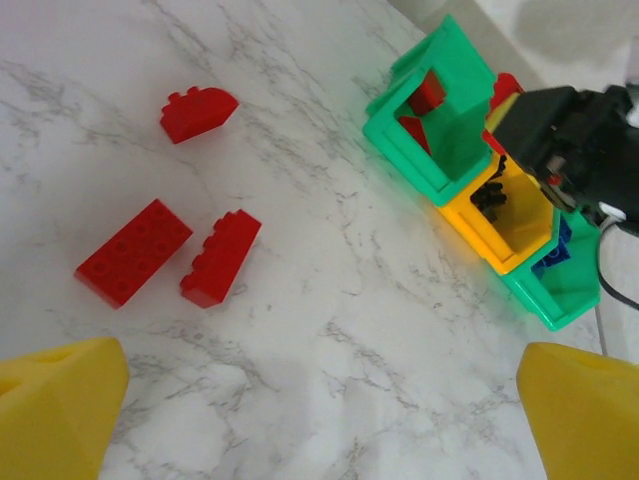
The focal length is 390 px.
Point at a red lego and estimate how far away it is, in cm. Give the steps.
Position in the image: (125, 262)
Edges: (94, 291), (172, 214)
Size in pixels = √((172 − 94)² + (291 − 214)²) = 110 px
Actual size ≈ 6.3 cm
Distance = focal length × actual size / size in pixels = 390 × 6.3 / 110 = 22.3 cm
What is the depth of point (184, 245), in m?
0.269
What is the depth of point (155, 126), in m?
0.279
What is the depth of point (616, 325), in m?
0.664
